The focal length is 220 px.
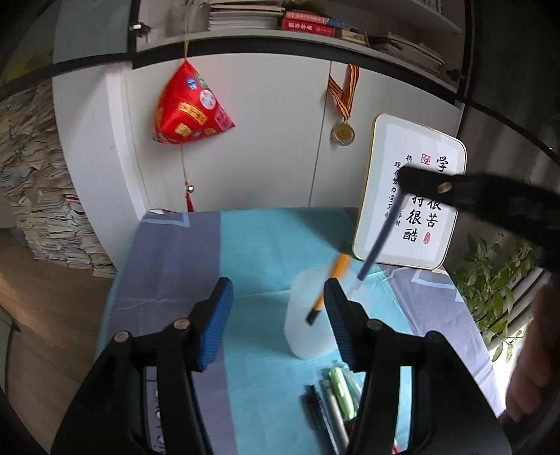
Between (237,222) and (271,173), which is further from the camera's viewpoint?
(271,173)

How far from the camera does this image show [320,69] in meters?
0.411

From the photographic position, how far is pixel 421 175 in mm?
99

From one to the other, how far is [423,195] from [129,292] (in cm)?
35.2

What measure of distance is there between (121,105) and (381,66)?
0.700 m

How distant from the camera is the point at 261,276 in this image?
0.984 feet

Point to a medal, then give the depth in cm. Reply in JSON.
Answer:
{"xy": [343, 133], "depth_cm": 52.2}

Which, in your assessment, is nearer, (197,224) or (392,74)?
(197,224)

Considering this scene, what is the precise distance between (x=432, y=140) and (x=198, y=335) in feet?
1.274

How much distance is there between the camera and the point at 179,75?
1.080 ft

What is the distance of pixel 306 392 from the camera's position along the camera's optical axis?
182 millimetres

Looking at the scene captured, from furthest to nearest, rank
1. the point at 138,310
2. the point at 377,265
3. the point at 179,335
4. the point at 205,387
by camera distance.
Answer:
the point at 377,265 > the point at 138,310 > the point at 205,387 > the point at 179,335

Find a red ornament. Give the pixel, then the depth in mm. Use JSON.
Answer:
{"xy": [190, 108], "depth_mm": 335}

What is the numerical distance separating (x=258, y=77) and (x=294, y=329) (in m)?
0.507

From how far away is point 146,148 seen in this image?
1.559 ft

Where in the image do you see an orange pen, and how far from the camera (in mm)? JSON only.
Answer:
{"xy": [340, 266], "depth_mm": 191}

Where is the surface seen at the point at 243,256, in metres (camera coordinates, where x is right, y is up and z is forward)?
(-0.058, -0.043, 0.324)

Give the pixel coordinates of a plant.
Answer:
(496,283)

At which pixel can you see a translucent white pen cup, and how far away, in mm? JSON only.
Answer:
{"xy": [300, 334], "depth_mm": 181}

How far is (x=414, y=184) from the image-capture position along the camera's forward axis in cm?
10.4

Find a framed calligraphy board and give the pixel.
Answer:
[413, 198]

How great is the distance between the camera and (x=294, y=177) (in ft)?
2.003

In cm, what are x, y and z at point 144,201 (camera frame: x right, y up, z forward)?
(-43.5, 8.8, 57.9)
